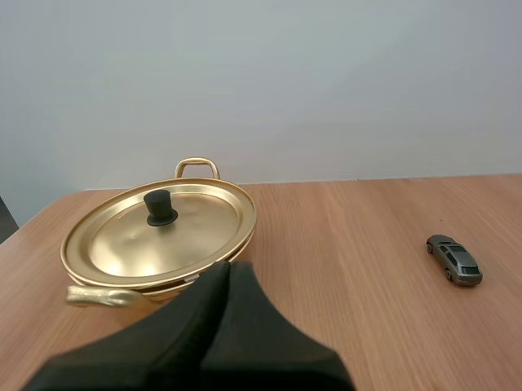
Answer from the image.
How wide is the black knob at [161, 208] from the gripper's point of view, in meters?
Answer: 0.020 meters
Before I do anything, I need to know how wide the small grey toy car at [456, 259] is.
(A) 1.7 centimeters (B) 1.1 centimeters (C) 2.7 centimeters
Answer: C
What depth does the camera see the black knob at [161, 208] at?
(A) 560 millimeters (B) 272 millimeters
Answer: B
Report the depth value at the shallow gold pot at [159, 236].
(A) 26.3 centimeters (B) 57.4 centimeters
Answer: A
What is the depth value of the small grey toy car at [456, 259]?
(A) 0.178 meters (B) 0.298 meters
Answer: B
